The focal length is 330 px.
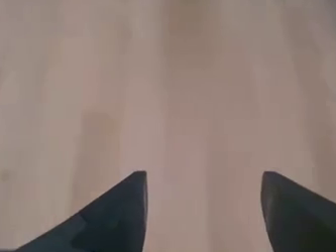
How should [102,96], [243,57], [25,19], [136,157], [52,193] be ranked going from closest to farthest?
[52,193] < [136,157] < [102,96] < [25,19] < [243,57]

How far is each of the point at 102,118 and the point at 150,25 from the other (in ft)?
0.53

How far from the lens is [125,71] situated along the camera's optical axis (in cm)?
40.1

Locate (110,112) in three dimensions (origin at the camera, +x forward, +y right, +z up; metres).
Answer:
(0.368, -0.065, 0.015)

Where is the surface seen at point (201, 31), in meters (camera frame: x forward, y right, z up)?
(0.465, 0.047, 0.133)

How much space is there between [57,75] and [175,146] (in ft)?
0.52

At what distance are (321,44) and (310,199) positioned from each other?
49.5 cm

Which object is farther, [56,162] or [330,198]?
[330,198]

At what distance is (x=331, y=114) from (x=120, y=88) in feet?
0.94

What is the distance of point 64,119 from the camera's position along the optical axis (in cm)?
35.1

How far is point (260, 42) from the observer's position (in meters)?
0.48

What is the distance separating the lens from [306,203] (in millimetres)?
80

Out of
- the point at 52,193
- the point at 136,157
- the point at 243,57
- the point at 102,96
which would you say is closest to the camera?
the point at 52,193

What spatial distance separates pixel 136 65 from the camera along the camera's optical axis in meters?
0.41

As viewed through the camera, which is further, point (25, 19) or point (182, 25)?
point (182, 25)

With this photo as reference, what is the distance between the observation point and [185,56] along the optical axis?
435 mm

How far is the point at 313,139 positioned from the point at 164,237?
0.23 meters

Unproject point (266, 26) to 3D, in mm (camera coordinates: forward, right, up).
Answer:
(501, 151, 152)

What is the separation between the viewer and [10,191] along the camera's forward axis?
11.91 inches

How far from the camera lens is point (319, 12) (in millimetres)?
549

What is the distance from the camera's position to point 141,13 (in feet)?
1.49

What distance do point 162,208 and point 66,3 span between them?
0.30 metres

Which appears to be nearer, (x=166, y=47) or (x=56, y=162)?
(x=56, y=162)
